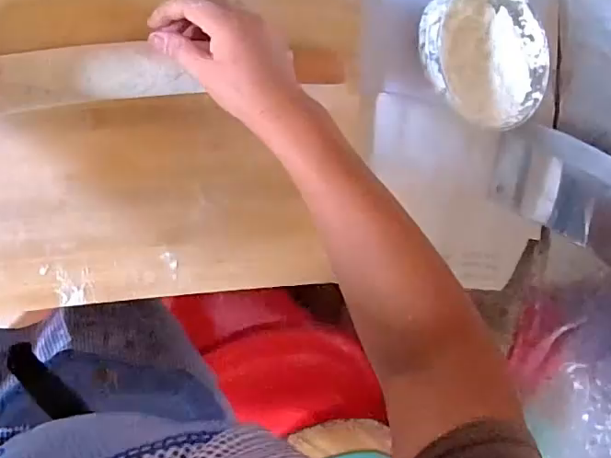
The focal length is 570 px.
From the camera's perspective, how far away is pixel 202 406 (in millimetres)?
552

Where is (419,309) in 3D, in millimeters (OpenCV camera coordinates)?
(75, 48, 362)

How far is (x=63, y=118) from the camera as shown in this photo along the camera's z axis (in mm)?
438

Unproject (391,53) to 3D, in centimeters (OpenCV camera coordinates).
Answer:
(10.0, -18.4, 57.6)

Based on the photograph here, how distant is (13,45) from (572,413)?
0.731 meters

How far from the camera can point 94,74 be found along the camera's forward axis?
400 millimetres

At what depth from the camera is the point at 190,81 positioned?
0.428 m

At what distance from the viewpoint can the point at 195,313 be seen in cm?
116.7

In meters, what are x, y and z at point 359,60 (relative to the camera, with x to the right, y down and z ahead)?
(0.062, -0.166, 0.549)

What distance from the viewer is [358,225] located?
393mm

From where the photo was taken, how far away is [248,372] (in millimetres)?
930

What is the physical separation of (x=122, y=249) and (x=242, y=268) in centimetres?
12.0

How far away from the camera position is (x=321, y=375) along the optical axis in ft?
3.345

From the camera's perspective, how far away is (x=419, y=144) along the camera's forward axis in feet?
2.014
